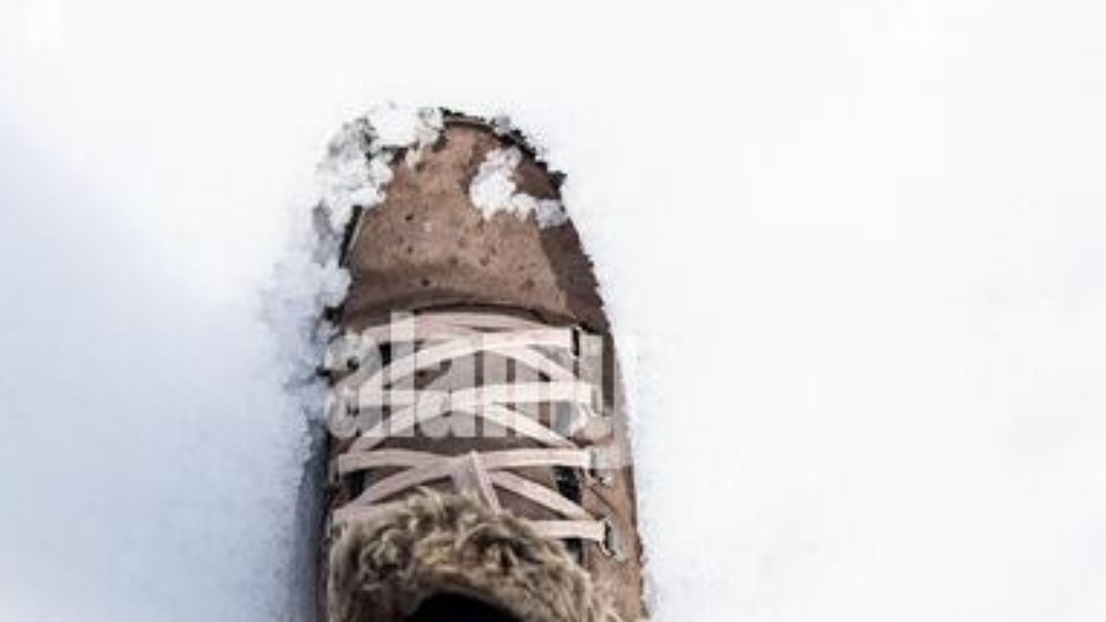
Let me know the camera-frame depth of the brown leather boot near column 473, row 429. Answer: 29.7 inches
